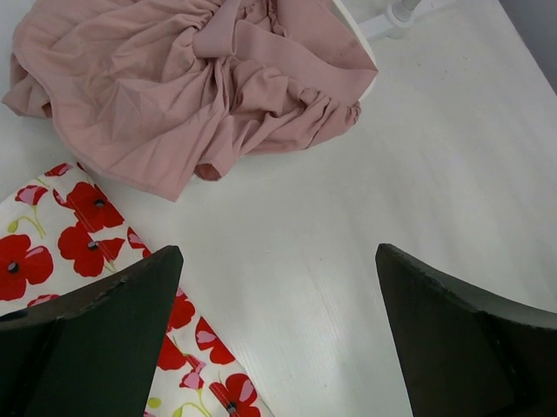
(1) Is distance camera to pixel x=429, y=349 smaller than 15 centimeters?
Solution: yes
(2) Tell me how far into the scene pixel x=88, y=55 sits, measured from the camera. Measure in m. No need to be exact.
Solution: approx. 0.32 meters
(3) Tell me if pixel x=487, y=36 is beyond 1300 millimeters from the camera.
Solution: no
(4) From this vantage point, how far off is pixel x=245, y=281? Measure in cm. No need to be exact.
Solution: approx. 39 centimeters
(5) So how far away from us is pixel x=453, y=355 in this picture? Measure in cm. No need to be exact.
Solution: approx. 8 centimeters
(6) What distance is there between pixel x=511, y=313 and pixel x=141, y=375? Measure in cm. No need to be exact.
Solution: approx. 11 centimeters
